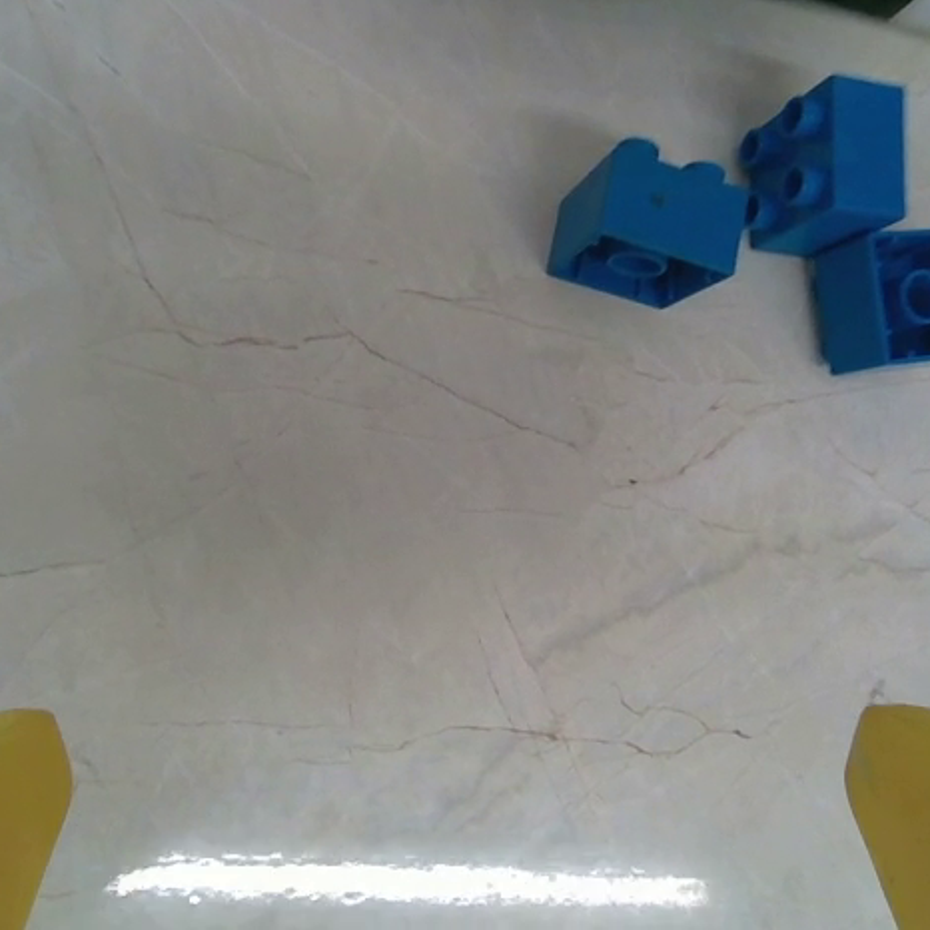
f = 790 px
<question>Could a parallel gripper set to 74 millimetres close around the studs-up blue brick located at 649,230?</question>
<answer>Yes.</answer>
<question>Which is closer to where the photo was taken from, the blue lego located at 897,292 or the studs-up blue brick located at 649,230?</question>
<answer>Should be the studs-up blue brick.</answer>
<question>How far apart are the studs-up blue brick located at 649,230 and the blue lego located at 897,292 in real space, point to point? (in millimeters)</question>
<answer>Close to 71 millimetres.</answer>
